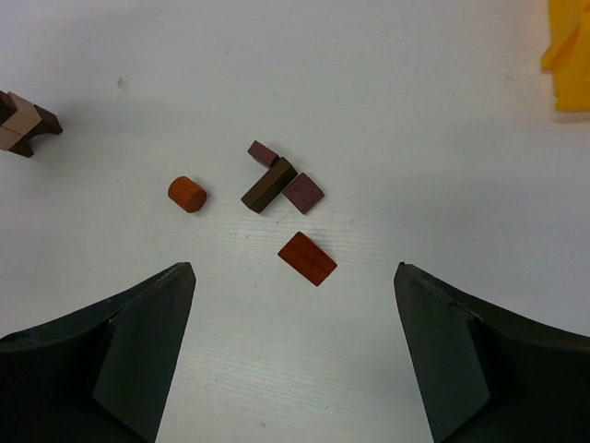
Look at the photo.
> right or left: where does the reddish wedge @ (306, 259) have to go to get to the orange-red cylinder @ (186, 194)? Format: JSON
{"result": "left"}
> In the image, to move the reddish wedge @ (306, 259) to the dark bar @ (268, 185), is the direction down or up? Format: JSON
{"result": "up"}
> From the orange-red cylinder @ (186, 194) to the dark bar @ (268, 185): what is the 3D move in camera-relative left/right, up/down and forward/back? In m, please. Count right and up and forward as positive. Format: JSON
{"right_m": 0.085, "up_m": 0.007, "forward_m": -0.020}
